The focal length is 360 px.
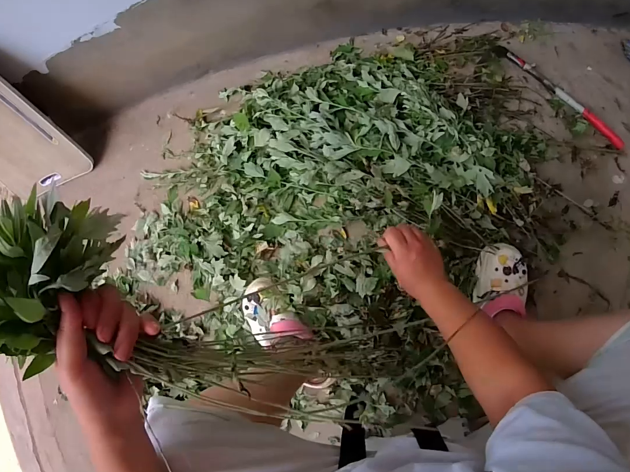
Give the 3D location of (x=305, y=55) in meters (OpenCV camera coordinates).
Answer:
(-0.024, -0.447, 0.807)

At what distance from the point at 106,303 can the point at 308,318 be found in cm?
48.2

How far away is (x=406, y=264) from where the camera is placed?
47.8 cm

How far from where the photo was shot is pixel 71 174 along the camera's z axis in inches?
33.27

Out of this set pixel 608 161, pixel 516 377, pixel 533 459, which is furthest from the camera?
pixel 608 161

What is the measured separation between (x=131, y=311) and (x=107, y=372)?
0.049 metres

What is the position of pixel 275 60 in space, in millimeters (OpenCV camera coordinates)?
(-98, -439, 812)

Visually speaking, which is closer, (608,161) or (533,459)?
(533,459)

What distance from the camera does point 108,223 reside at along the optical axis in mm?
230

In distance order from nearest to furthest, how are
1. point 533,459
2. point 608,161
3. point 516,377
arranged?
point 533,459
point 516,377
point 608,161

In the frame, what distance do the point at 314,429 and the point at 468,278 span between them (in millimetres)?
460

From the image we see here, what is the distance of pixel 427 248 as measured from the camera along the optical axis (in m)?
0.488

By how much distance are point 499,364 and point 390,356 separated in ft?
1.197

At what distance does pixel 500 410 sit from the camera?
304 mm

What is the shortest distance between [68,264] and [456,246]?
656mm

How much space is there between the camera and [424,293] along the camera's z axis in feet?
1.516

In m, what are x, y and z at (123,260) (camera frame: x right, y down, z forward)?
(-0.486, 0.061, 0.813)

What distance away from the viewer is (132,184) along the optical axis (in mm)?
839

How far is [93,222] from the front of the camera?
0.719 feet

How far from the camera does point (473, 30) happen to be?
73.0 cm

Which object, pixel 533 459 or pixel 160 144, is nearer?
pixel 533 459

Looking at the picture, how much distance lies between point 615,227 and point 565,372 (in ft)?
1.464
